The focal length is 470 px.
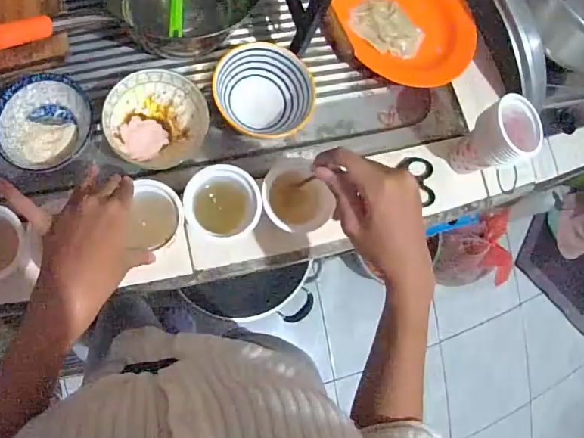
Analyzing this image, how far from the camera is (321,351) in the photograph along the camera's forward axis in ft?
4.803

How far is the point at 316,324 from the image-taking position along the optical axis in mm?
1403

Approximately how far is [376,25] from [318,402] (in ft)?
1.611

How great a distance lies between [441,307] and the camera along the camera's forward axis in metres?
1.510

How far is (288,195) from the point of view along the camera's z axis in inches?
18.54

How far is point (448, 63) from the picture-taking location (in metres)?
0.610

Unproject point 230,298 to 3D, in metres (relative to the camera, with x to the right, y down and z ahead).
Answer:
(-0.160, 0.219, 1.255)

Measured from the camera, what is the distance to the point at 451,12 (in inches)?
23.94

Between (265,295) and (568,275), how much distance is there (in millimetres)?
1290

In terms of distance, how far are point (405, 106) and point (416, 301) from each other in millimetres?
308

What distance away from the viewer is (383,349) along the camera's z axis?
15.54 inches

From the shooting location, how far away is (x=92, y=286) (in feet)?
0.963

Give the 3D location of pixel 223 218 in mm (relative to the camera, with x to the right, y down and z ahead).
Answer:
(-67, -1, 453)

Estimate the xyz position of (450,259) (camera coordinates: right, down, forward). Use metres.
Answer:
(0.522, 0.141, 1.458)

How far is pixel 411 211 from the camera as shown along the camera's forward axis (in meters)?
0.348

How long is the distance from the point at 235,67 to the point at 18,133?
0.258 m
